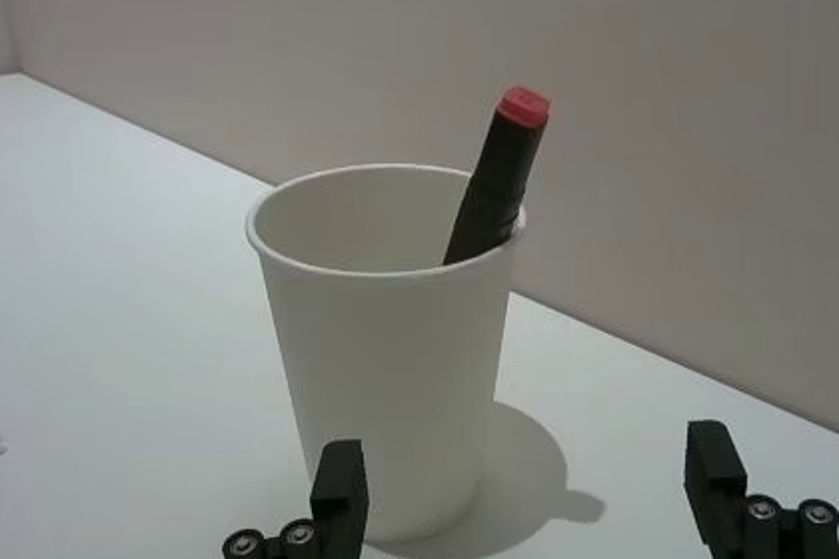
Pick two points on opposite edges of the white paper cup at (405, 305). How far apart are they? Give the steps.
Physical size ≈ 12.7 cm
Edges: (370, 165), (459, 514)
Size in pixels = √((459 − 370)² + (514 − 165)²) = 360 px
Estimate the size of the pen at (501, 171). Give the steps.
Physical size ≈ 5.2 cm
Edges: (473, 257), (529, 90)
Size in pixels = √((529 − 473)² + (257 − 90)²) = 176 px
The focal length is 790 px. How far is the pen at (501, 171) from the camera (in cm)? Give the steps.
Depth = focal length × physical size / size in pixels = 790 × 5.2 / 176 = 23.3 cm
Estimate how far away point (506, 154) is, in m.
0.22
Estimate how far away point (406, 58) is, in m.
0.43
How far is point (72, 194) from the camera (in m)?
0.53
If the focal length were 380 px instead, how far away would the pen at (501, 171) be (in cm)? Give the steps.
Depth = focal length × physical size / size in pixels = 380 × 5.2 / 176 = 11.2 cm
